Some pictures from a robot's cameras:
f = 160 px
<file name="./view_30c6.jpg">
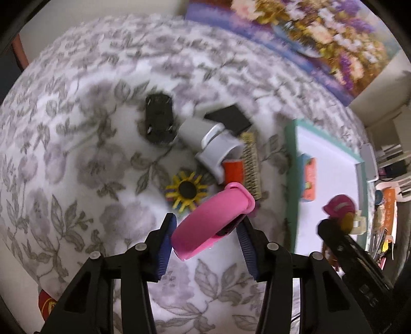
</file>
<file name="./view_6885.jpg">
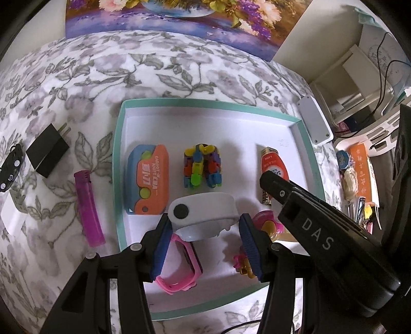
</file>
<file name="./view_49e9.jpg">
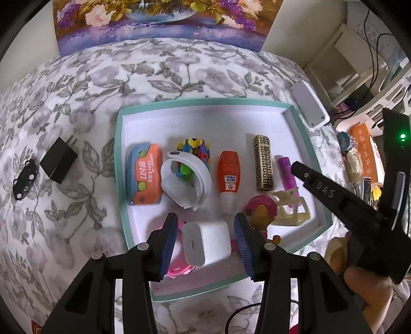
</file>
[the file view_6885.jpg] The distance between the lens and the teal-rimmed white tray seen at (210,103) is 18.1 cm.
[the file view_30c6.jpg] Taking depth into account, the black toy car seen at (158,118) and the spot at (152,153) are 4.1 cm apart.
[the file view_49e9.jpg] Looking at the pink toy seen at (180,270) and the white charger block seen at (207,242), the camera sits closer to the white charger block.
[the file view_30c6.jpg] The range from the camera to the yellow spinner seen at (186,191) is 13.4 cm.
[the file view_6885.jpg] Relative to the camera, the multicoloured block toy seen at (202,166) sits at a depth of 14.5 cm.
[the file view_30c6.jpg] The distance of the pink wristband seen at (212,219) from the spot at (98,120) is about 19.7 cm.
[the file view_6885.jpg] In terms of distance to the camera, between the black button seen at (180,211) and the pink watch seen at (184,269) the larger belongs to the pink watch.
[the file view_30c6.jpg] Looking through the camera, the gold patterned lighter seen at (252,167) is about 16.6 cm away.
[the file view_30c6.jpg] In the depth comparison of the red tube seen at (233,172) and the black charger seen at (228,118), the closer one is the red tube.
